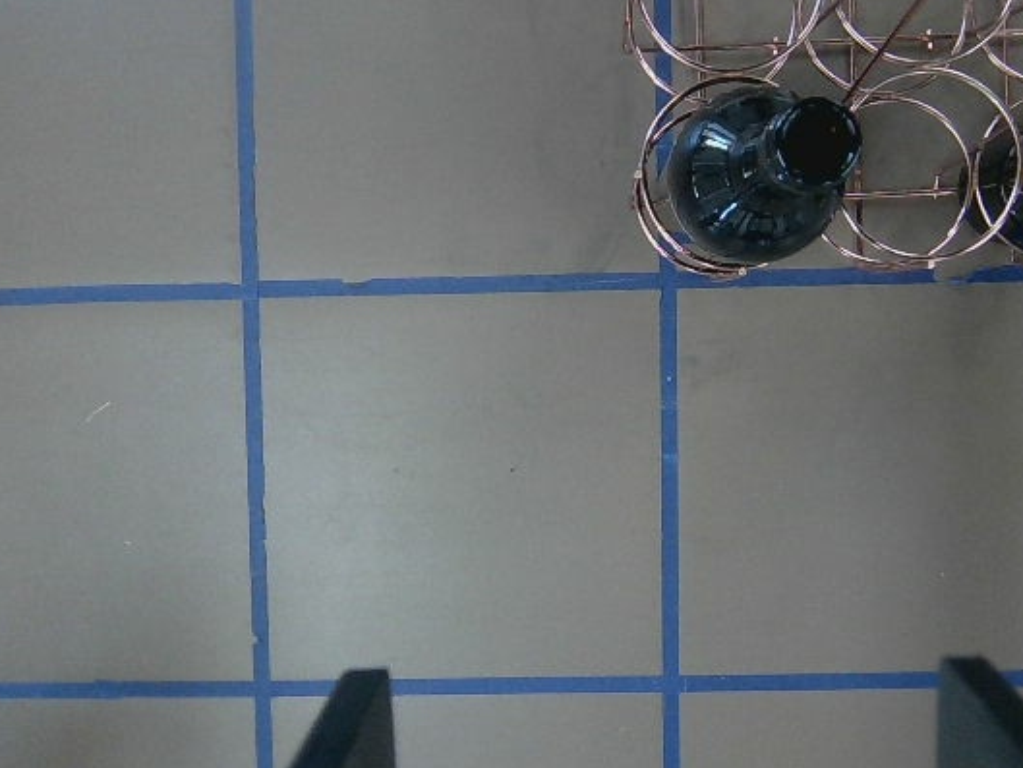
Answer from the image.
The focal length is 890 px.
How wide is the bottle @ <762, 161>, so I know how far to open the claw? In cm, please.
Roughly 6.9 cm.
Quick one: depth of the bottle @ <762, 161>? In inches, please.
That's 11.0 in.
